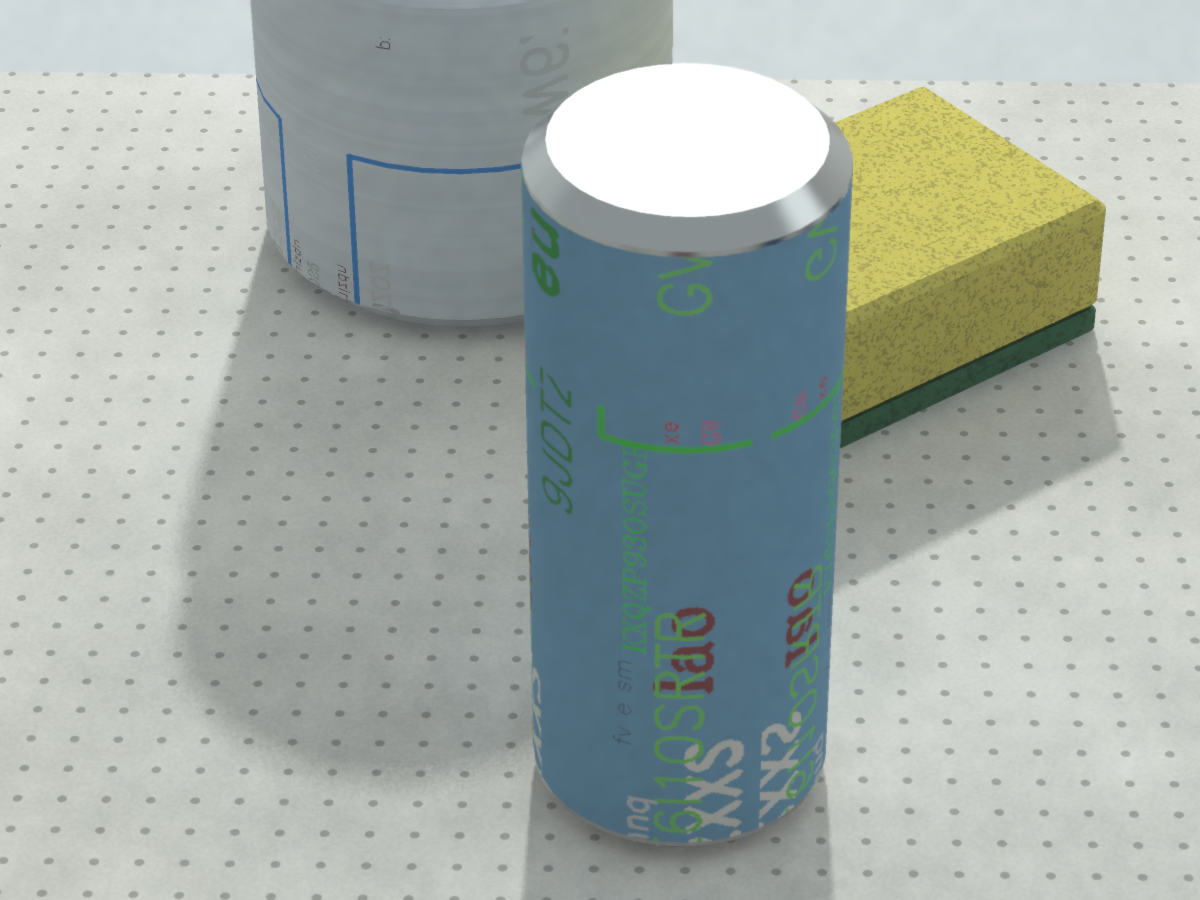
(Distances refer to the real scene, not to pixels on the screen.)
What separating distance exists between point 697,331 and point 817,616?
0.243 feet

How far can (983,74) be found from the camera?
2.054 m

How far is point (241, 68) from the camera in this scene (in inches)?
81.21

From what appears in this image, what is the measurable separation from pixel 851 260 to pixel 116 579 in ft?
0.526

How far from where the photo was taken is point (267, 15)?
72.8 centimetres

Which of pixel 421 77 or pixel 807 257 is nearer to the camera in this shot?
pixel 807 257

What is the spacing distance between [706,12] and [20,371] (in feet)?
4.601

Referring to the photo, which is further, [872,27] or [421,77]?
[872,27]

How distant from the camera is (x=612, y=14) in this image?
2.353 feet

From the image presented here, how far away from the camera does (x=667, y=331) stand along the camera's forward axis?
21.87 inches

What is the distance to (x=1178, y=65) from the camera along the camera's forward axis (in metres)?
2.061

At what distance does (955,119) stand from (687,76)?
189 millimetres

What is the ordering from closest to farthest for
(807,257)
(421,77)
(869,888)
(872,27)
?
1. (807,257)
2. (869,888)
3. (421,77)
4. (872,27)

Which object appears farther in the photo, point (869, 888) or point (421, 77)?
point (421, 77)

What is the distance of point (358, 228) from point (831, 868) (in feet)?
0.621

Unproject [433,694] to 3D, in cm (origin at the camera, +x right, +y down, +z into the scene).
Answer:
(-3.1, 4.6, 66.1)

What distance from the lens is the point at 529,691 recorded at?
66.2 centimetres

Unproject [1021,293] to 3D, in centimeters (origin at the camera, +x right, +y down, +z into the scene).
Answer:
(8.7, -3.2, 73.0)

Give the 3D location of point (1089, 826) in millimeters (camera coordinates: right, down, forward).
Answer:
(87, 67, 632)

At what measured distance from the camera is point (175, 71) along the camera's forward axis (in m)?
2.060

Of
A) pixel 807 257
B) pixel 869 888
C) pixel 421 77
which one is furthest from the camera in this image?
pixel 421 77

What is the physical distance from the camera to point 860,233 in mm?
724

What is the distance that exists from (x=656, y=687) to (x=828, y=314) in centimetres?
7.5
